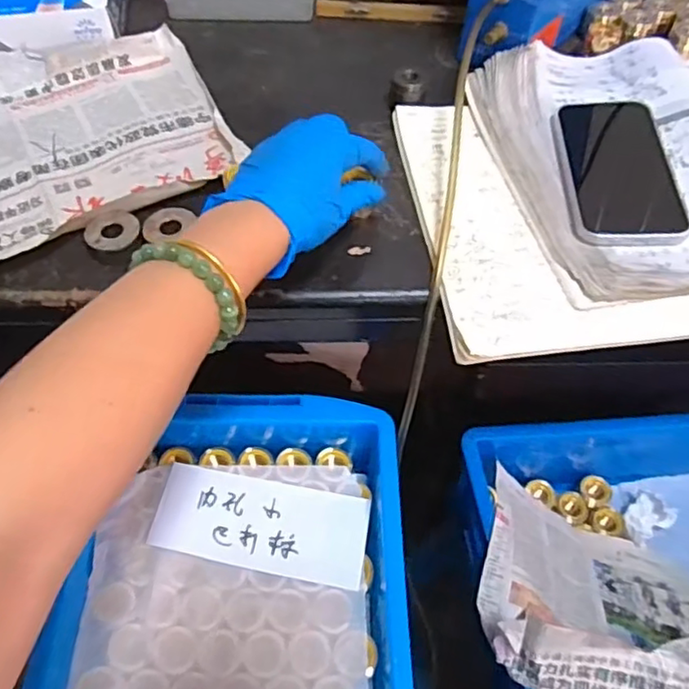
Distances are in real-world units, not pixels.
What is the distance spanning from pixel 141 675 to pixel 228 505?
0.13 m

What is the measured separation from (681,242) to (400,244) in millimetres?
190

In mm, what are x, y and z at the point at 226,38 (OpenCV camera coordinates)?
(-122, -310, 612)

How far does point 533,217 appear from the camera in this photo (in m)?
0.47

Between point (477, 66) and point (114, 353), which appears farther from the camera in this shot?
point (477, 66)

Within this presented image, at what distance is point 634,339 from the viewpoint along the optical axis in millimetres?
423

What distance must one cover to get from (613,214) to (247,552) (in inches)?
27.31

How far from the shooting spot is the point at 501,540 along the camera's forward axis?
529 mm

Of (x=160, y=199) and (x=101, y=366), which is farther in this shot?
(x=160, y=199)

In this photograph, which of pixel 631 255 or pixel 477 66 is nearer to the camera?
pixel 631 255

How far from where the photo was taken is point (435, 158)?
0.51m

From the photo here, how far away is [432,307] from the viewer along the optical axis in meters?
0.43

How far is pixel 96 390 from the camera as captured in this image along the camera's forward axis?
0.24 metres

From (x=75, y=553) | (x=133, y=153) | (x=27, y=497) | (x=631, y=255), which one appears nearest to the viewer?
(x=27, y=497)

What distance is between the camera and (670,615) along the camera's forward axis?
0.59 metres

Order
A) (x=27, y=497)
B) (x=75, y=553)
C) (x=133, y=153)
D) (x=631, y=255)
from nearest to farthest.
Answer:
(x=27, y=497) < (x=75, y=553) < (x=631, y=255) < (x=133, y=153)

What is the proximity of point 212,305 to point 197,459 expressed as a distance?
0.811ft

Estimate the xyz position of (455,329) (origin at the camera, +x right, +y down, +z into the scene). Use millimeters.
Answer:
(70, -11, 416)

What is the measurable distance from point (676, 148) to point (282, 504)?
412 millimetres

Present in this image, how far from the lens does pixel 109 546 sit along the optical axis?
18.10 inches

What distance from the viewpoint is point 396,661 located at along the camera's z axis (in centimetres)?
39.9

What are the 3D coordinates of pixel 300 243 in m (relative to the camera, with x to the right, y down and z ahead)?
(-0.028, -0.060, 0.363)

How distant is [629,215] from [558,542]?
1.601 feet
